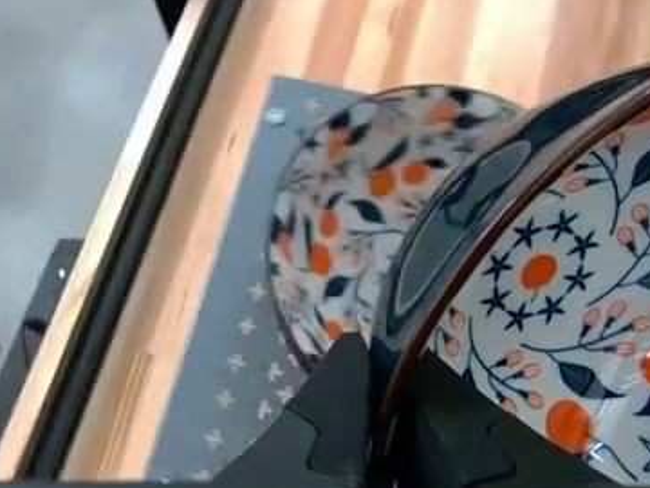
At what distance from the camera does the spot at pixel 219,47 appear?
465 mm
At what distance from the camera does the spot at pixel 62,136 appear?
1315 mm
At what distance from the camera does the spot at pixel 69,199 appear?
1253 mm
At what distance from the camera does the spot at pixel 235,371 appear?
262 mm
